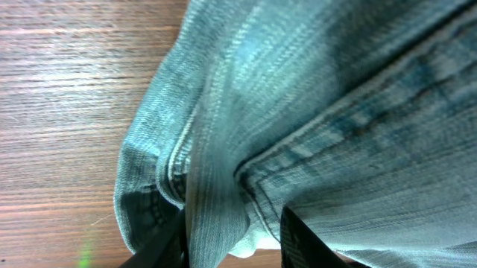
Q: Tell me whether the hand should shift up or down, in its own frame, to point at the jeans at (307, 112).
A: It's up.
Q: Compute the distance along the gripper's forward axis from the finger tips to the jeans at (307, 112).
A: Approx. 0.007m.
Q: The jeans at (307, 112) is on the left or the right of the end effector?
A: Right, no doubt.
